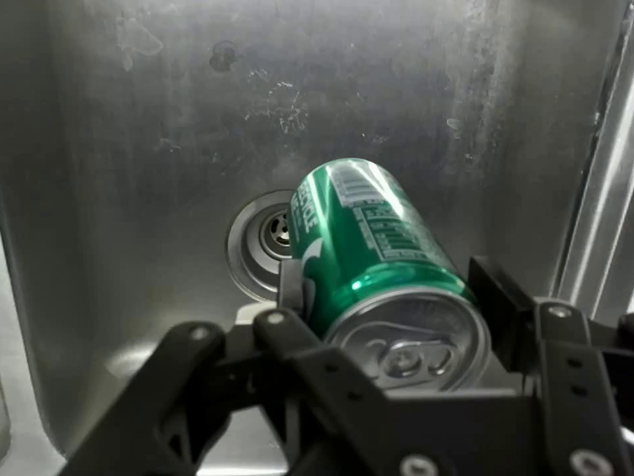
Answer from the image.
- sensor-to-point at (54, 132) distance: 323 millimetres
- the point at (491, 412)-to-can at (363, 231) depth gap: 69 millimetres
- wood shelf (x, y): no wood shelf in this image
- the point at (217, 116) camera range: 385 millimetres
